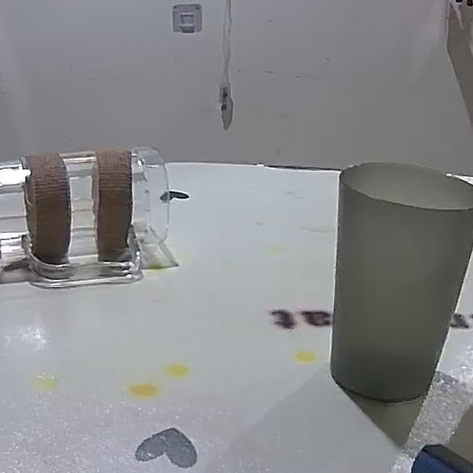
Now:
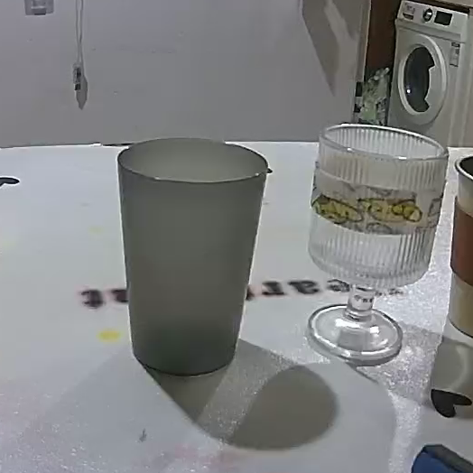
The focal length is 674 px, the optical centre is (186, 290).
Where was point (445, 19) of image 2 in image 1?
out of view
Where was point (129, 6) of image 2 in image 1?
[277, 30]
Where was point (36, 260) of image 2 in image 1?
[219, 276]
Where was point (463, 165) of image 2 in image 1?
out of view
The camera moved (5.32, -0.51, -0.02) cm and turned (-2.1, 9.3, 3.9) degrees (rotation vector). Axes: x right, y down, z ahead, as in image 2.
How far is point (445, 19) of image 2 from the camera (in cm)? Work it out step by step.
In image 1: out of view, so can't triangulate
Depth by eye ~ 273.3 cm
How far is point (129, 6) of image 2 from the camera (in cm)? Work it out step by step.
In image 1: (277, 30)
Lens distortion: too large to triangulate
Depth by eye ~ 123.8 cm
